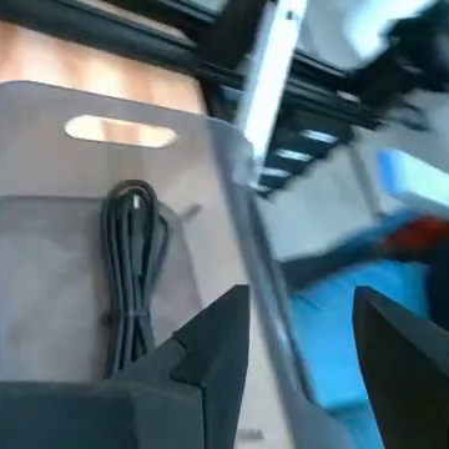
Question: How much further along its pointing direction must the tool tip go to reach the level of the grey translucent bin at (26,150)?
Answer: It's 107 mm.

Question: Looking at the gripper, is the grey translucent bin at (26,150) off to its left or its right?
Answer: The answer is left.

